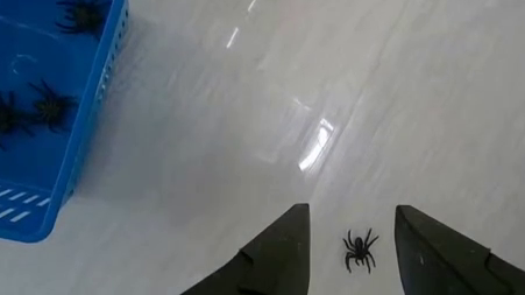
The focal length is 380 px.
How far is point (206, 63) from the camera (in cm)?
25.5
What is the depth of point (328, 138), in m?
0.276
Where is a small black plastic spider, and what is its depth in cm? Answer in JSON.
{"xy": [54, 105], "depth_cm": 22.9}
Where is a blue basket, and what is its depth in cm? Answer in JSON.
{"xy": [9, 185], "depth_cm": 22.3}
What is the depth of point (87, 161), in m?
0.238
